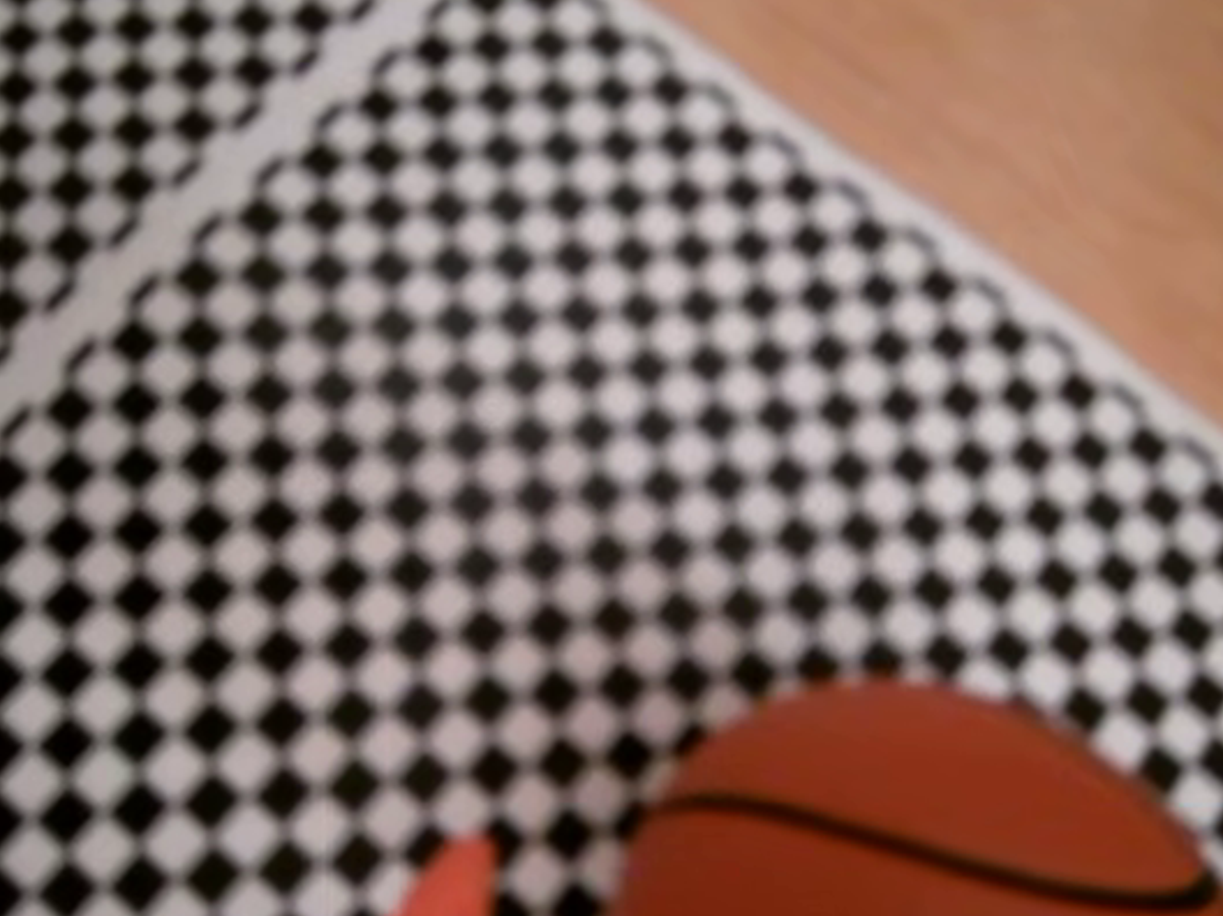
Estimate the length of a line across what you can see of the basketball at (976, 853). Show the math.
Actual size ≈ 4.8 cm
Edge pixels: (629, 853), (1201, 853)
Size in the image = 1201 − 629 = 572 px
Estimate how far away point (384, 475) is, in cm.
12.1
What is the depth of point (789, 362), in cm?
12.8
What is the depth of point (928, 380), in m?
0.13
